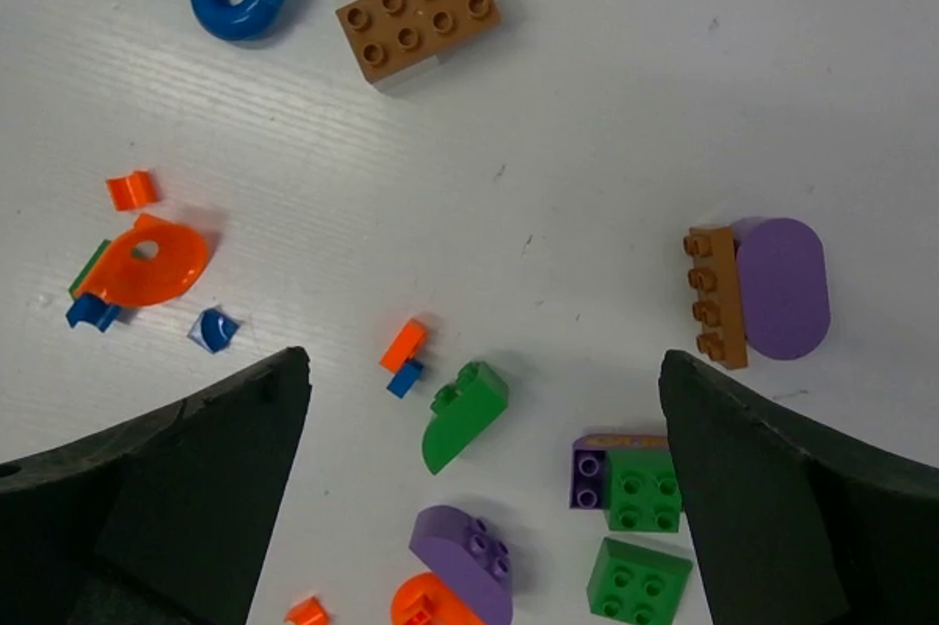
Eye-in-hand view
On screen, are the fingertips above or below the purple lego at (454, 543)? above
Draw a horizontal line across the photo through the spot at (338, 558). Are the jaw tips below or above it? above
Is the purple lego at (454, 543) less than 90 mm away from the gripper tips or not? no
